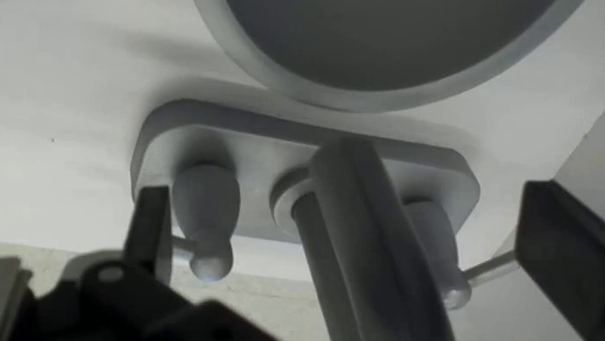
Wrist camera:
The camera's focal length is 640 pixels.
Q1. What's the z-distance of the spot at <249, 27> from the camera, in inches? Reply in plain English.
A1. Seen from the camera, the spot at <249, 27> lies at a depth of 10 inches.

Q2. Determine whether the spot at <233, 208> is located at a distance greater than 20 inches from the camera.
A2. No.

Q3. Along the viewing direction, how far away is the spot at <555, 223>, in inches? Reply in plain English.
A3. The distance from the camera to the spot at <555, 223> is 6 inches.

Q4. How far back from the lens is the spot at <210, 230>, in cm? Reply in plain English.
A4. The spot at <210, 230> sits 24 centimetres from the camera.

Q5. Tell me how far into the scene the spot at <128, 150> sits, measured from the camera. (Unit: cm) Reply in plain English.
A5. Relative to the camera, the spot at <128, 150> sits at a depth of 28 centimetres.

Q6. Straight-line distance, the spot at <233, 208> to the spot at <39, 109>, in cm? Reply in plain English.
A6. The actual distance between the spot at <233, 208> and the spot at <39, 109> is close to 9 centimetres.

